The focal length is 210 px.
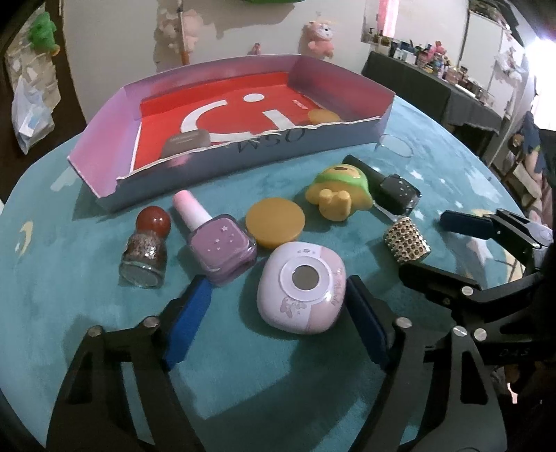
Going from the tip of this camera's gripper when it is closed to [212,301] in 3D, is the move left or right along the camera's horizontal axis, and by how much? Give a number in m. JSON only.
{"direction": "left", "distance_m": 0.037}

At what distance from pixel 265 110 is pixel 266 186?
15.6 cm

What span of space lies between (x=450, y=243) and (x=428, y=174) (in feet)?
0.32

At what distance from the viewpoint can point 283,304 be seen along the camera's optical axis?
9.7cm

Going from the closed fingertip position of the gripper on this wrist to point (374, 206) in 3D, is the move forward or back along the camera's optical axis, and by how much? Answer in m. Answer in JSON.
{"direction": "forward", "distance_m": 0.036}

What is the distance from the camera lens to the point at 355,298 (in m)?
0.09

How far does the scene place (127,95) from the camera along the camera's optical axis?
22.8cm

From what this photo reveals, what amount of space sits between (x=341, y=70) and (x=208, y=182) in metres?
0.24

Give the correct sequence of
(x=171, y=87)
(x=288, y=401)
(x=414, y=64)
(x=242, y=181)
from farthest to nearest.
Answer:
(x=414, y=64), (x=171, y=87), (x=242, y=181), (x=288, y=401)

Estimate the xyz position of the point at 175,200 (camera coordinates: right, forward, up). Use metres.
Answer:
(-0.075, 0.147, 0.016)

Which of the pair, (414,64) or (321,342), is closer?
(321,342)

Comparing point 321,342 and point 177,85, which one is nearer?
point 321,342

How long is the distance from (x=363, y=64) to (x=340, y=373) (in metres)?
1.63

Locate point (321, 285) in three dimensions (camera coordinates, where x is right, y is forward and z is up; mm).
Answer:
(22, 101, -31)

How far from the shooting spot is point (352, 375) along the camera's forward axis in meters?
0.09

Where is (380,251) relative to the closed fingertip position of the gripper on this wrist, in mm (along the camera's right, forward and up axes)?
(75, 10, 14)

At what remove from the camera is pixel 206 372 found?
0.09 meters

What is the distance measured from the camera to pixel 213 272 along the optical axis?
0.369 feet

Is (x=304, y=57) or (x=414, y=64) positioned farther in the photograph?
(x=414, y=64)

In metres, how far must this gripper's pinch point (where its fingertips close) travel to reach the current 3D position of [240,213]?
0.06

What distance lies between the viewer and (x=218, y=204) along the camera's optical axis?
0.16 meters

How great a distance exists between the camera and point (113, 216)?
0.497 ft

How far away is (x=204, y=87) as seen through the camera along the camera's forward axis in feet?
0.91

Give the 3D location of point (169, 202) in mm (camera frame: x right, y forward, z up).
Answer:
(-88, 162, 16)

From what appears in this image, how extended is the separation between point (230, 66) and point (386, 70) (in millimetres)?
1230

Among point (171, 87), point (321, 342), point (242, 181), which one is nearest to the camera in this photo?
point (321, 342)

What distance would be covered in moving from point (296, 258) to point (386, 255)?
0.07 meters
